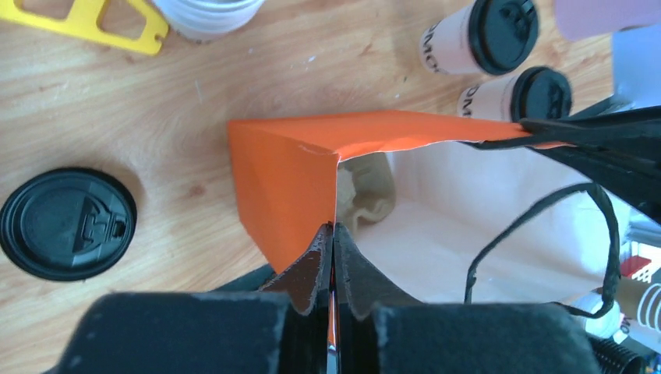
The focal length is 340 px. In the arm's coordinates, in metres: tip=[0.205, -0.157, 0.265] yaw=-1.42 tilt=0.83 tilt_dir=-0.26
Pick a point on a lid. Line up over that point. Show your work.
Lid: pixel (67, 214)
Going straight down, the gripper lands at: (306, 212)
Offset right in the picture: about -0.154 m
Offset up in the picture: about -0.026 m
Picture right, in the arm's axes = (cos(yaw), sin(yaw)) = (cos(-1.42), sin(-1.42)) = (0.150, -0.989)
Picture up, in the arm's axes = (-sin(yaw), cos(yaw)) = (0.989, 0.150)
Move = offset right * picture right + offset up * picture up = -0.154 * (0.150, -0.989) + (-0.026) * (0.989, 0.150) = (-0.049, 0.148) m
New position = tip + move = (0.205, -0.157) + (-0.049, 0.148) = (0.156, -0.009) m
Distance to move = sqrt((-0.049)^2 + 0.148^2) = 0.156 m
Already lined up (within 0.02 m)? 0.156 >= 0.02, so no
